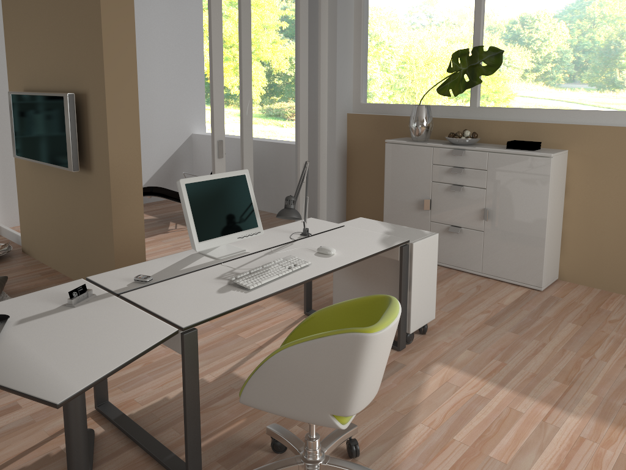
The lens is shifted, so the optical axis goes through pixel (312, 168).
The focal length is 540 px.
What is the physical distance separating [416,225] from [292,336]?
288cm

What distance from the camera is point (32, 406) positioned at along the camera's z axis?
272cm

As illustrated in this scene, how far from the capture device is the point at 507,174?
432cm

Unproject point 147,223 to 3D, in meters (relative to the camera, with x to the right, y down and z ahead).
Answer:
(-1.93, 0.64, 6.28)

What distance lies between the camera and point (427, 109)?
192 inches

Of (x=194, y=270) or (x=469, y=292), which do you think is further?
(x=469, y=292)

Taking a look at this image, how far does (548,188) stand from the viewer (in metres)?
4.12

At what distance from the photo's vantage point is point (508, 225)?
4362 mm

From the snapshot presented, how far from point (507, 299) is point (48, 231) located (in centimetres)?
387

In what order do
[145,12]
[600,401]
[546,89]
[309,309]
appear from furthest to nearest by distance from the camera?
1. [145,12]
2. [546,89]
3. [309,309]
4. [600,401]

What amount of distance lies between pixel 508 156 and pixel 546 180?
347 mm

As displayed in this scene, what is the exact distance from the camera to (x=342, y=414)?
1.85m

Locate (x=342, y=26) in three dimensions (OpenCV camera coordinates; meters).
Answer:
(0.30, -1.48, 5.61)

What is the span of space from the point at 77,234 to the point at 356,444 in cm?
295

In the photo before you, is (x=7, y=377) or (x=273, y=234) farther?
(x=273, y=234)

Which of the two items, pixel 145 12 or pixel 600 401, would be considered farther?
pixel 145 12

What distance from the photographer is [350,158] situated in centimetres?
587

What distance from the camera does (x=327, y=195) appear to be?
5896 millimetres

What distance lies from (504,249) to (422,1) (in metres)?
2.46

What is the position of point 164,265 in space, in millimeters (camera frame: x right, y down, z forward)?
(-759, 497, 2745)

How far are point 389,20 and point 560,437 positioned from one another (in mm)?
4069

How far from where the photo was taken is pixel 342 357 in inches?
71.6

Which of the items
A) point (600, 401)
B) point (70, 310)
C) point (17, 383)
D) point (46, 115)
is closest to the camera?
point (17, 383)
